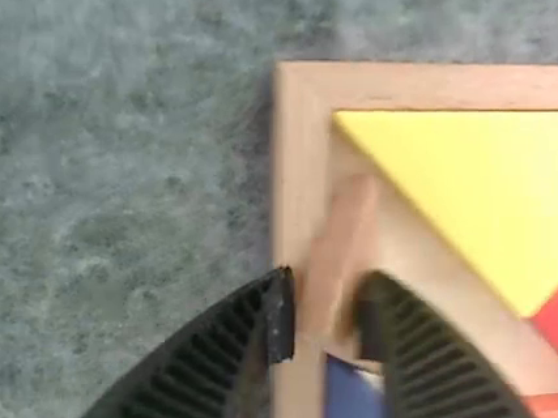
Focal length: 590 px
<question>how far away is the surface at (90, 59) from the camera in this shot</question>
<answer>Maybe 12 cm.</answer>
<question>Tell me how far into the scene the surface at (333, 101) sits, measured from the camera.</question>
<answer>I'd say 12 cm.</answer>
<question>Could you estimate how far the yellow triangle seen at (528, 184) is from the camera?</question>
<answer>I'd estimate 13 cm.</answer>
<question>Report the depth value at the surface at (8, 11).</question>
<answer>Approximately 11 cm.</answer>
<question>Estimate how far from the lens the surface at (42, 122) is.</question>
<answer>12 cm, roughly.</answer>
<question>Depth reading at the surface at (348, 178)?</question>
<answer>The surface at (348, 178) sits about 13 cm away.</answer>
<question>What distance is the surface at (469, 187) from the camera at?</question>
<answer>About 13 cm from the camera.</answer>
